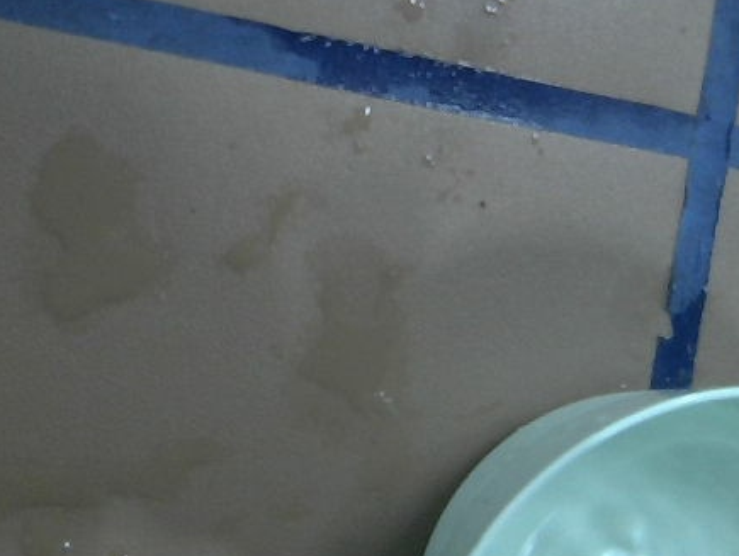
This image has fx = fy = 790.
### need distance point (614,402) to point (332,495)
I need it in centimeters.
around 6.3 centimeters

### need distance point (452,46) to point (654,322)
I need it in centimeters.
around 7.7 centimeters

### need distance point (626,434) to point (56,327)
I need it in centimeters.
around 12.0 centimeters

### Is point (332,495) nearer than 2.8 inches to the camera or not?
no

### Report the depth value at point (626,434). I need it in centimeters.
around 17.0 centimeters

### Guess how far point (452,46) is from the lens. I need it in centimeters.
around 16.6 centimeters

